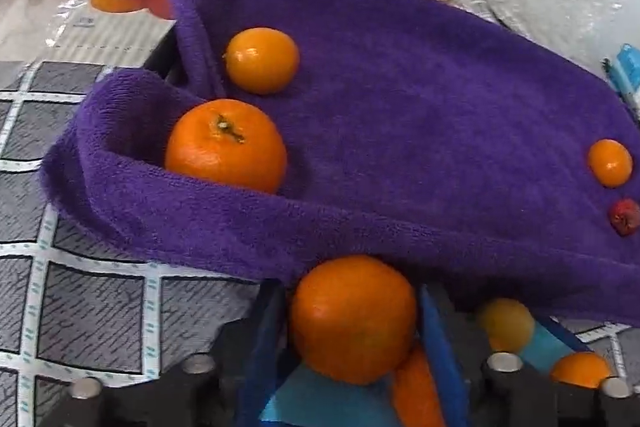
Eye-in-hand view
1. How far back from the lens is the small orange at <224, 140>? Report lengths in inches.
4.5 inches
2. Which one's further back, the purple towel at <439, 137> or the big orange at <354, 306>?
The purple towel
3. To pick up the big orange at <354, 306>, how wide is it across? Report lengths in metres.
0.036 metres
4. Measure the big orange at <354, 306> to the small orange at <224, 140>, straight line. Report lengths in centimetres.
6.2 centimetres
